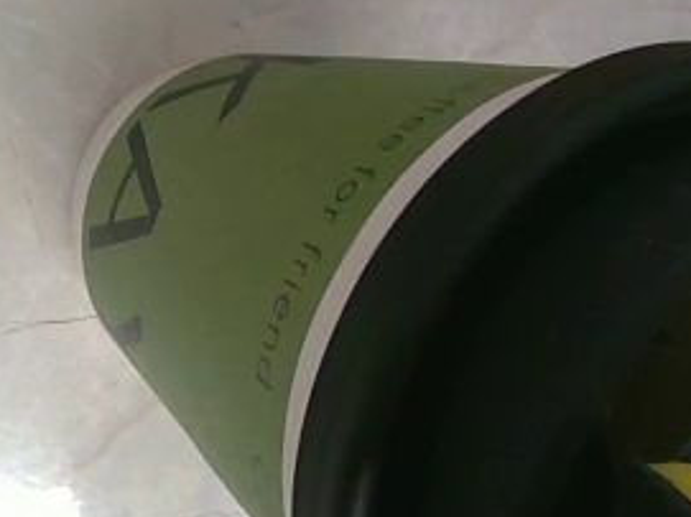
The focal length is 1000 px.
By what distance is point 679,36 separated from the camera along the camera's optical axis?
28.2 centimetres

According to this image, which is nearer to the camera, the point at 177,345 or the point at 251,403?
the point at 251,403

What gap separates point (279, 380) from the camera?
108 millimetres

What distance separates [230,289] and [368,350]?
0.102 feet

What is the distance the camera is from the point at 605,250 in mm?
95

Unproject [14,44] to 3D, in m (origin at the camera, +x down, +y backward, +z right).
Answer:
(-0.038, -0.172, -0.060)

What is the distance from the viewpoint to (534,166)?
3.84 inches

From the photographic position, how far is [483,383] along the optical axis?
0.095m

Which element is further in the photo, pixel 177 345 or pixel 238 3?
pixel 238 3

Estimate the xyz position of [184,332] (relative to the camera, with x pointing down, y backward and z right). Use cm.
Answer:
(1.0, -13.2, -2.1)

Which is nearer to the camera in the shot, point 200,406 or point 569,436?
point 569,436

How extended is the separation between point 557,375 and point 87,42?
122 millimetres

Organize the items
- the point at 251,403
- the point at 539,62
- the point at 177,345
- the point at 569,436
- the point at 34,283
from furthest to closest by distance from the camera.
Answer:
the point at 539,62 > the point at 34,283 > the point at 177,345 > the point at 251,403 > the point at 569,436

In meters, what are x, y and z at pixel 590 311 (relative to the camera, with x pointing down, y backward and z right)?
(0.004, -0.092, 0.021)

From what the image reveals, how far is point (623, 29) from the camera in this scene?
26.8 centimetres

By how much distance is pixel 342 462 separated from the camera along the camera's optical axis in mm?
97

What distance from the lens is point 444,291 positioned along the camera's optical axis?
95 millimetres

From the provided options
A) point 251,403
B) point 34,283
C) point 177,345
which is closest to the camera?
point 251,403

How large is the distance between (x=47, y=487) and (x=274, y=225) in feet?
0.364

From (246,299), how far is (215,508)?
0.125m

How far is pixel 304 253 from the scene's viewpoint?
112 mm

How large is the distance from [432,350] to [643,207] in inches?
0.93
